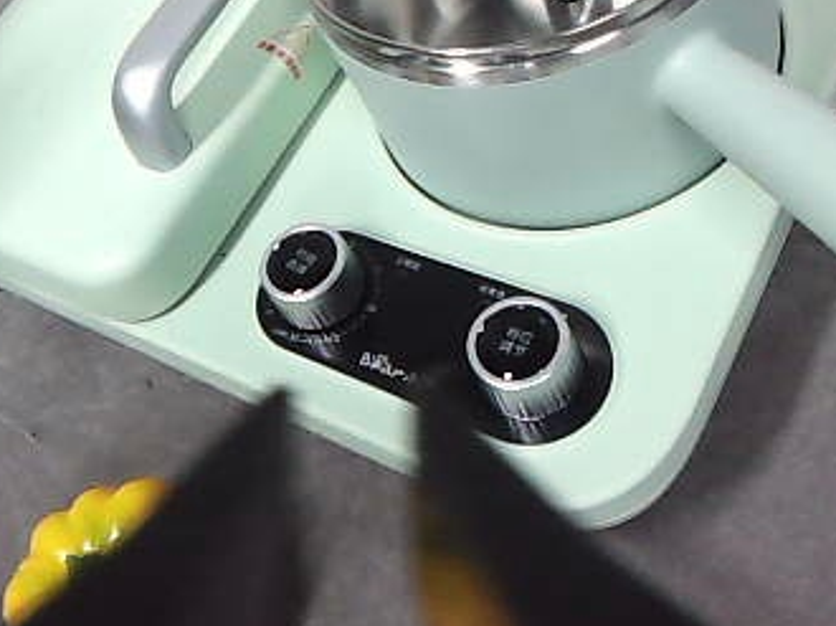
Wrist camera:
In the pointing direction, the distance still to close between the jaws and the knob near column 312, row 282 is 24.5 centimeters.
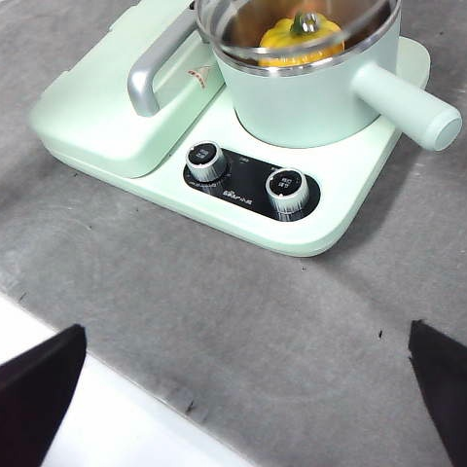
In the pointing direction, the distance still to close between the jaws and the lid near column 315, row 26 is 31.5 centimeters.
